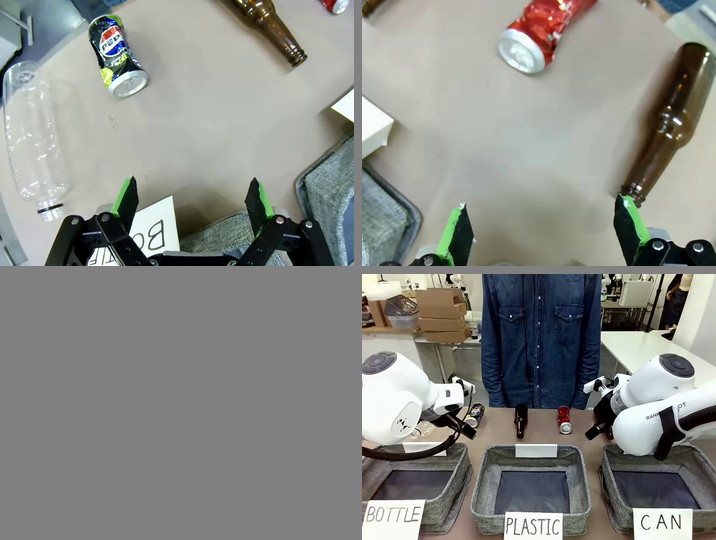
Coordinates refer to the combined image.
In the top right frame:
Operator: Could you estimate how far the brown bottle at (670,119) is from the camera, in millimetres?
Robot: 233 mm.
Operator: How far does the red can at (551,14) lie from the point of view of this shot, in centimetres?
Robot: 23.7 cm.
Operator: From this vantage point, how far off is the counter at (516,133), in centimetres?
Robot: 25.6 cm.
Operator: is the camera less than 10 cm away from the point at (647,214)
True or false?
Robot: False.
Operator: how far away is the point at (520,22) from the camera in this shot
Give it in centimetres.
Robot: 22.7 cm.
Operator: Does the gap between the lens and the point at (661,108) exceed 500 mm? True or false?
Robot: False.
